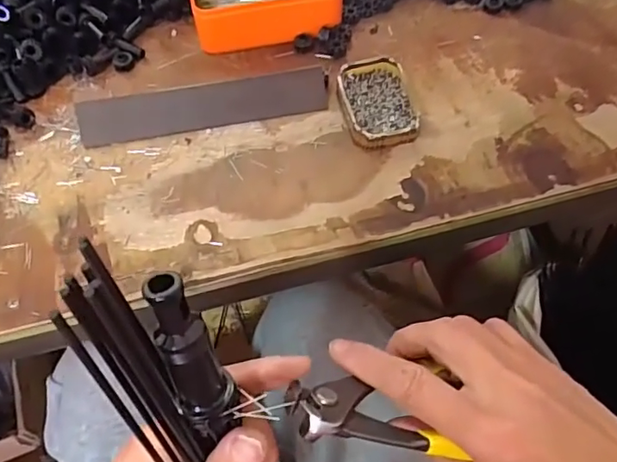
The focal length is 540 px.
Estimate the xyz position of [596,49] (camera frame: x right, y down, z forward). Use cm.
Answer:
(27.5, -17.3, 51.9)

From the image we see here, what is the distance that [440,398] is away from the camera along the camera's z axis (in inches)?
9.37

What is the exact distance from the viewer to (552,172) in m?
0.450

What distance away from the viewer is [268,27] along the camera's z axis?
52.0 cm

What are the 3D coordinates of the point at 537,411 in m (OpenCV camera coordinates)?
(0.097, 0.077, 0.231)

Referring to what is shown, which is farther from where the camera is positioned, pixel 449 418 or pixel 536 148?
pixel 536 148

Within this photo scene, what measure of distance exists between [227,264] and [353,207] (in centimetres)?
11.1

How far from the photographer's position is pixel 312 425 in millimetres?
225

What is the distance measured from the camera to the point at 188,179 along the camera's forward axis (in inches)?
18.17

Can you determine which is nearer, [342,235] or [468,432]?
[468,432]

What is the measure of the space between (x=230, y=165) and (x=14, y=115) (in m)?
0.202

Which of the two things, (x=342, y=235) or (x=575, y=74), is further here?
(x=575, y=74)

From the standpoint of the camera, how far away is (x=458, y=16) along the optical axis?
54.6cm

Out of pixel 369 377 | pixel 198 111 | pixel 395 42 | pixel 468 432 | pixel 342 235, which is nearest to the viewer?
pixel 468 432

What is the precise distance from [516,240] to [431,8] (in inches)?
27.94

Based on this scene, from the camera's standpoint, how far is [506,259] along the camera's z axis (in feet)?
3.880

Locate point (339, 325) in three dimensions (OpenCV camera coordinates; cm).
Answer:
(3.0, 9.2, 53.1)

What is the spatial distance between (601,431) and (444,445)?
0.066 meters

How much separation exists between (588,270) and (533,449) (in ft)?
2.067

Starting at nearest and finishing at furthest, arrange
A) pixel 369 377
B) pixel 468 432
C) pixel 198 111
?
pixel 468 432
pixel 369 377
pixel 198 111

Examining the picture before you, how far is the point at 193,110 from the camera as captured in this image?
0.482 m

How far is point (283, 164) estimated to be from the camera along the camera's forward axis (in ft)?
1.527

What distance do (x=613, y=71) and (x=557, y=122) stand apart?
87mm
